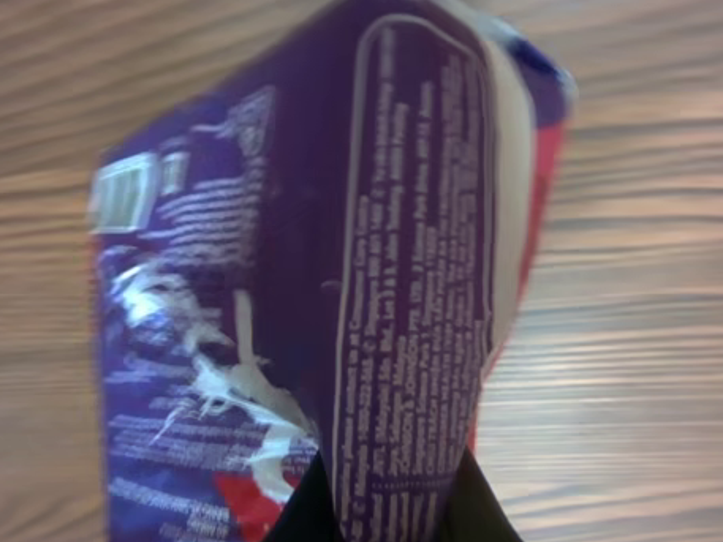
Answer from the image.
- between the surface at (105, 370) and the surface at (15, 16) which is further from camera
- The surface at (105, 370)
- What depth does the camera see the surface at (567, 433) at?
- Approximately 8.3 inches
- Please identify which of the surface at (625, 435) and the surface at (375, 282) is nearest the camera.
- The surface at (375, 282)
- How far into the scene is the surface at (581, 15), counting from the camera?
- Approximately 5.9 inches
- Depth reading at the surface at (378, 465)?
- Approximately 2.4 inches
